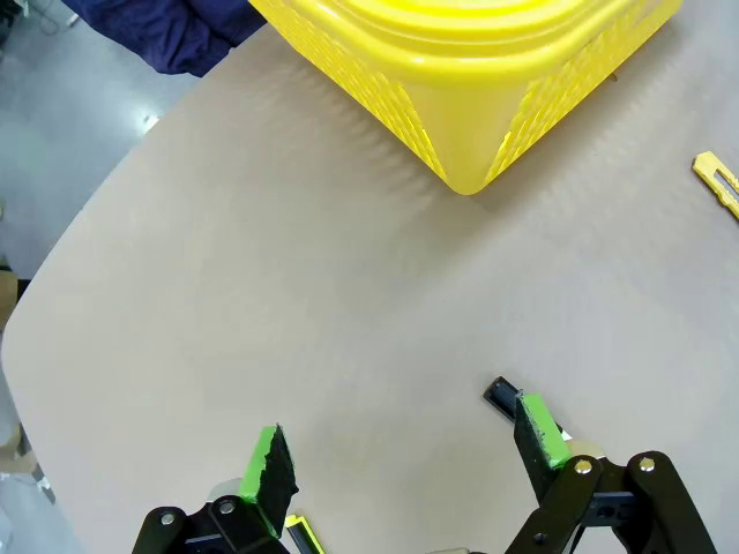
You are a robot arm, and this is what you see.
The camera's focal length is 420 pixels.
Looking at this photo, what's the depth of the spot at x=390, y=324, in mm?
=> Estimated at 248 millimeters.
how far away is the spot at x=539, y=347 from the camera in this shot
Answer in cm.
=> The spot at x=539, y=347 sits about 22.8 centimeters away.
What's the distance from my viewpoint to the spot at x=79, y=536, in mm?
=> 277 millimeters.
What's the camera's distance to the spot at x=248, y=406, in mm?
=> I'd say 258 millimeters.
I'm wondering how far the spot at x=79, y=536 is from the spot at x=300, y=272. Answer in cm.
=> I get 34.6 centimeters.
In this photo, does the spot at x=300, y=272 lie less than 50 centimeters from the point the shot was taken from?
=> yes
